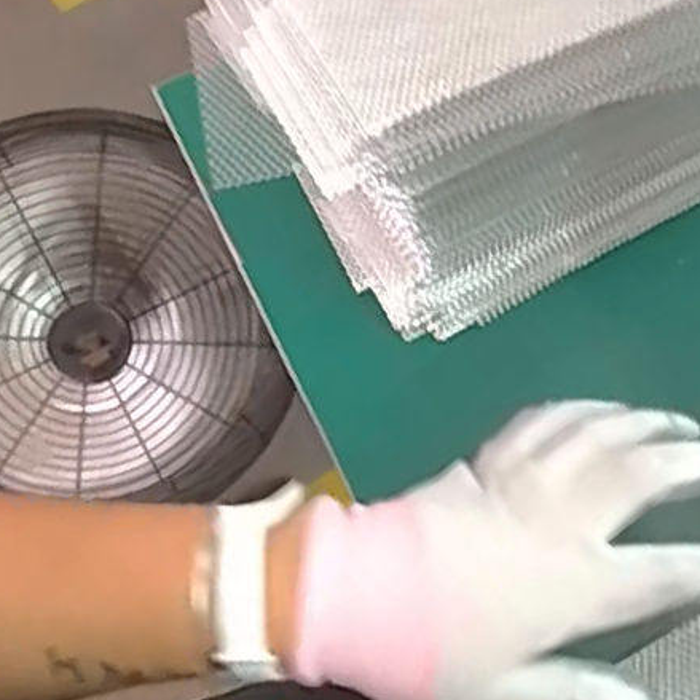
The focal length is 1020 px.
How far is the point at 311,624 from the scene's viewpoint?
379 millimetres

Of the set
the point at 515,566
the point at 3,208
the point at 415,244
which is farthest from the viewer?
the point at 3,208

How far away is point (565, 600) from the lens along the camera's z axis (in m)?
0.37

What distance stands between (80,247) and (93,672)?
69.8cm

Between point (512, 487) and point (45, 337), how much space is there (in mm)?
741

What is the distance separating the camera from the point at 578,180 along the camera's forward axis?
0.49 m

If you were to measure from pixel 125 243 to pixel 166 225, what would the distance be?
0.04 meters

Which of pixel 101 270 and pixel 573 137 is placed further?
pixel 101 270

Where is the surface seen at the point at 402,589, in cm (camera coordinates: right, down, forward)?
(2.0, 8.5, 38.1)

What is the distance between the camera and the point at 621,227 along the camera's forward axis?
0.54 metres

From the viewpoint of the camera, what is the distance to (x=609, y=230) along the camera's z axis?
1.759 ft

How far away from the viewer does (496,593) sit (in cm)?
37.0

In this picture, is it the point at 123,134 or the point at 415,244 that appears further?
the point at 123,134

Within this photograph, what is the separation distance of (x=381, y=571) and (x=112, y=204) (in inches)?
28.60

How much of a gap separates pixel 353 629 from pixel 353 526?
0.133ft

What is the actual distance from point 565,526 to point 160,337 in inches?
29.38

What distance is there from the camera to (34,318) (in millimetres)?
1036

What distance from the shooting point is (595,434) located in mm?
398

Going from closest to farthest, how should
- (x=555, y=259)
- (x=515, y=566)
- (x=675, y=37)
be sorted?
1. (x=515, y=566)
2. (x=675, y=37)
3. (x=555, y=259)

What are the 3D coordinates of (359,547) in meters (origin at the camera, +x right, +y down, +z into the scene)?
(0.004, 0.073, 0.396)

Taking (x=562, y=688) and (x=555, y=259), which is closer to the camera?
(x=562, y=688)

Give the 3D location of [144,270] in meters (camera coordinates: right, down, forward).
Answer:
(-0.206, -0.082, 1.045)

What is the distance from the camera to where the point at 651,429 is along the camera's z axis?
39.5 centimetres
